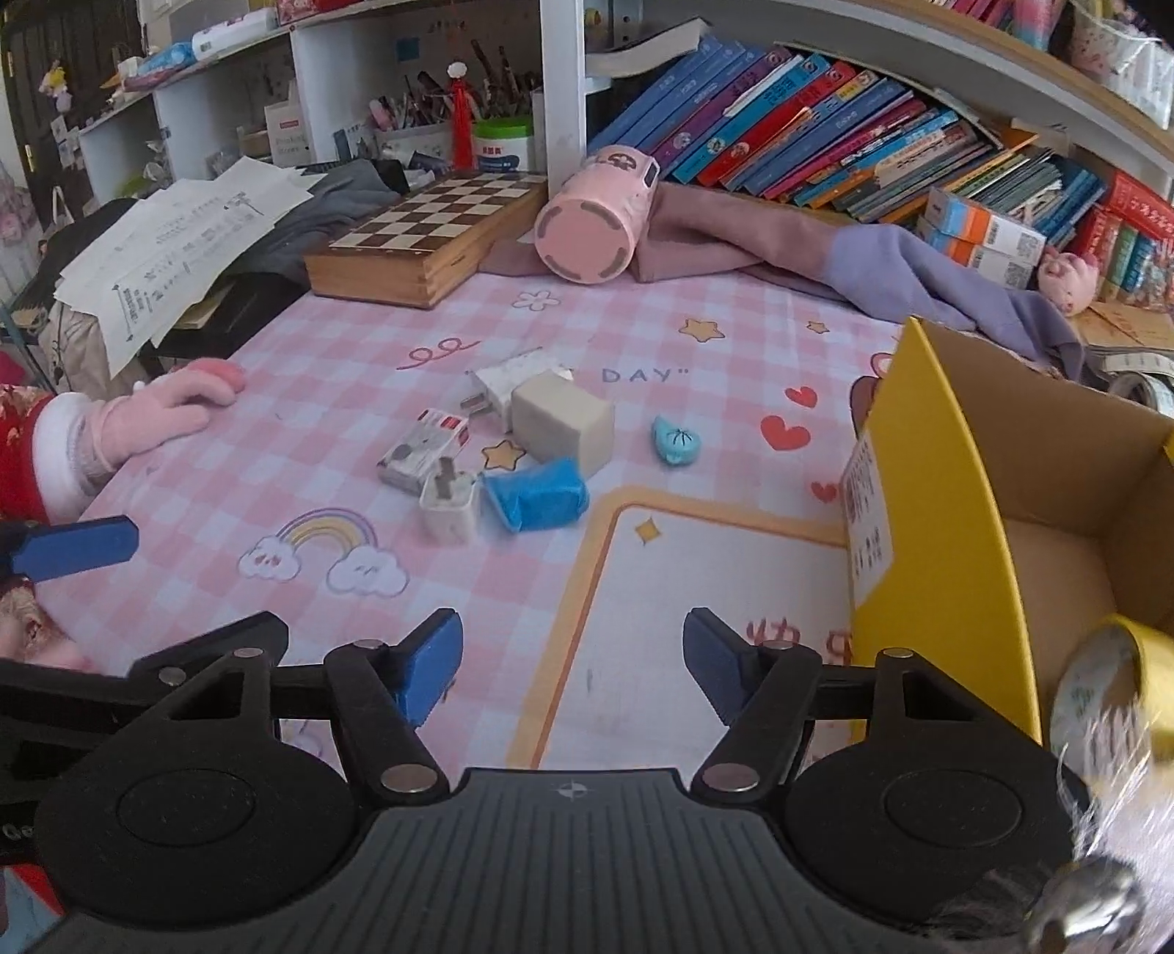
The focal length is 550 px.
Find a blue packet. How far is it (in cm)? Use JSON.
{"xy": [540, 498], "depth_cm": 27.4}
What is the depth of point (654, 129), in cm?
53.8
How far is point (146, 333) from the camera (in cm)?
44.2
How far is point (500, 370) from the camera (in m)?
0.337
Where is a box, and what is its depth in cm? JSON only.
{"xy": [1009, 498], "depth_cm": 26.9}
